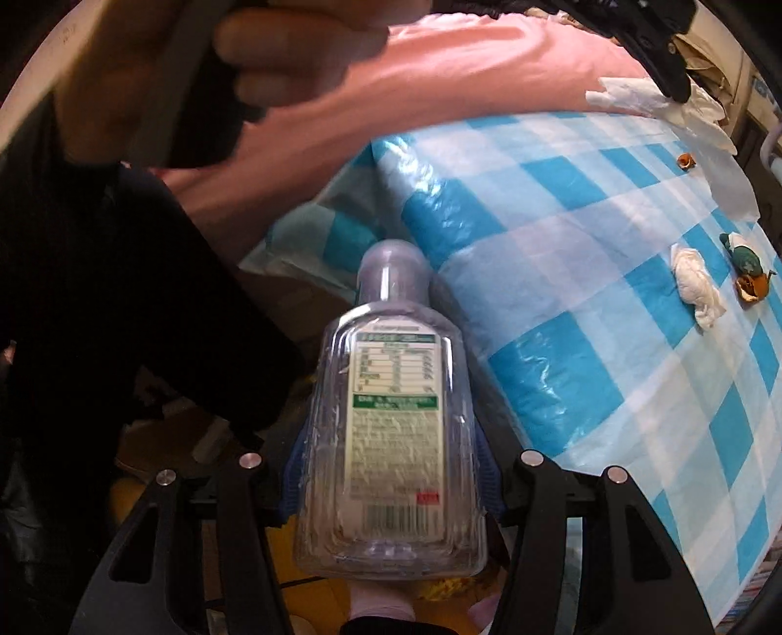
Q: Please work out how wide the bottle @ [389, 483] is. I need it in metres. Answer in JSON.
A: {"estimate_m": 0.051}
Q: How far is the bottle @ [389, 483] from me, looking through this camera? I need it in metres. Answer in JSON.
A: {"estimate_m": 0.074}
